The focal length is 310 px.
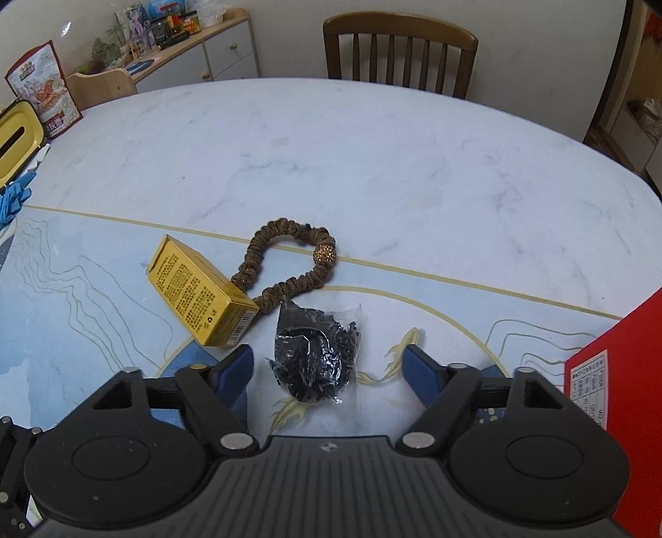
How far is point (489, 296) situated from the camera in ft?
0.624

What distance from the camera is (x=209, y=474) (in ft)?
0.149

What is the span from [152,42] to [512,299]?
108.1 centimetres

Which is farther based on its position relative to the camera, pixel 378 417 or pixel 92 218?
pixel 92 218

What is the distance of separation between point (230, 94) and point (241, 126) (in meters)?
0.115

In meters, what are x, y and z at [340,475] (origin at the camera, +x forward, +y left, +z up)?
(0.047, -0.002, -0.036)

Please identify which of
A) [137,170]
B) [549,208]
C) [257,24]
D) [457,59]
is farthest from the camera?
[257,24]

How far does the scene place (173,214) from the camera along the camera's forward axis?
248 millimetres

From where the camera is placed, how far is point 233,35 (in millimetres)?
736

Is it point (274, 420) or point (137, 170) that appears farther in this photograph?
point (137, 170)

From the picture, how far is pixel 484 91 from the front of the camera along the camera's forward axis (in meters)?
0.827

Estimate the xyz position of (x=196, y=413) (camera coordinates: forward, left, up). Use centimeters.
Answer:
(6.6, 3.2, -3.4)

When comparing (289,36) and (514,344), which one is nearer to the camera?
(514,344)

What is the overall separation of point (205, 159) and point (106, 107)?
44.9 centimetres

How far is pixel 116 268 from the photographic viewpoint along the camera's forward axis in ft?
0.723

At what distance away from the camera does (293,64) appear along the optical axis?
36.52 inches

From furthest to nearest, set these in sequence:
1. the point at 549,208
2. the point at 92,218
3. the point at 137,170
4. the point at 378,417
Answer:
the point at 137,170, the point at 92,218, the point at 549,208, the point at 378,417

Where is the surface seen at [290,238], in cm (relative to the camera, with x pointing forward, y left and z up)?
(22.2, 2.8, 2.7)

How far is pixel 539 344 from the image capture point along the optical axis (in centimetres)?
16.8

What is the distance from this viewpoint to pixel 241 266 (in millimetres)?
200

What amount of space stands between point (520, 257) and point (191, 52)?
0.863 m

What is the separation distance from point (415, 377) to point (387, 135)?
0.841ft

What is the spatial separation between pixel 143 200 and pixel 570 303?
1.278 feet
